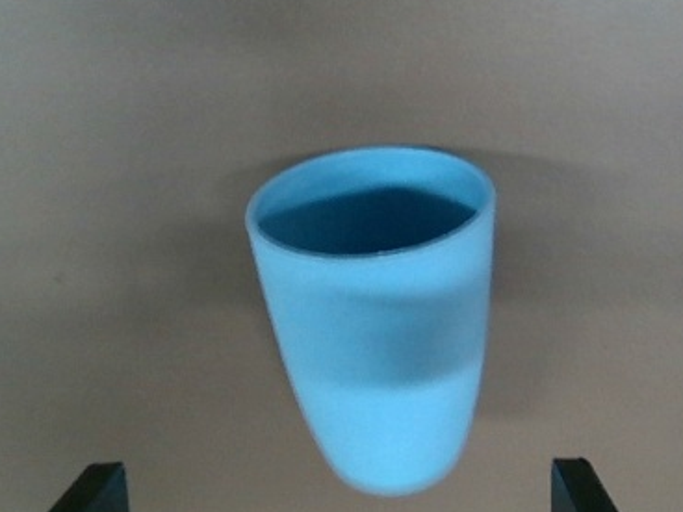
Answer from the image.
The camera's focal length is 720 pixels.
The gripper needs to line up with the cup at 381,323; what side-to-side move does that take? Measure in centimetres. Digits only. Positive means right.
0.9
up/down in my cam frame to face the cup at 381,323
up
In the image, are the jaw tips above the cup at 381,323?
no
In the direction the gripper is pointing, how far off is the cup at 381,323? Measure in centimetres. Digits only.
4.7
